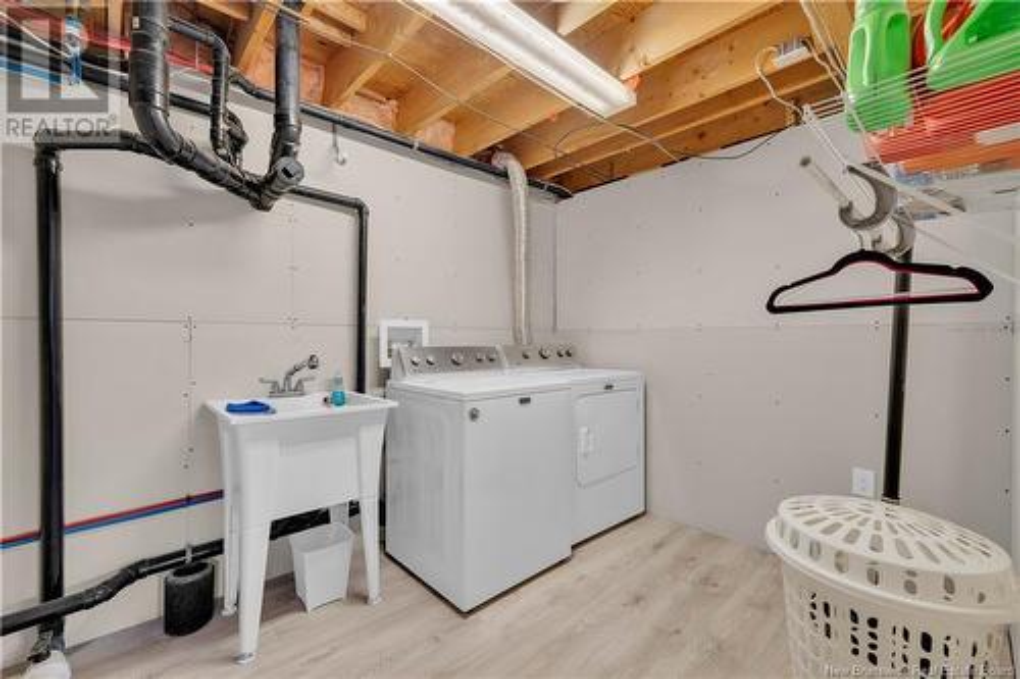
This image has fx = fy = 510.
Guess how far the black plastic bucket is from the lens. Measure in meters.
1.57
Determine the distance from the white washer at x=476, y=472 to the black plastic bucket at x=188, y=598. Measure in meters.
0.96
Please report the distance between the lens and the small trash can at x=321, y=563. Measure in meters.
1.72
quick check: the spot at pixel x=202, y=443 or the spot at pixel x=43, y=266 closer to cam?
spot at pixel x=43, y=266
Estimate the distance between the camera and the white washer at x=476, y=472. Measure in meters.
1.67
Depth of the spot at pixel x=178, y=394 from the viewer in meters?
1.69
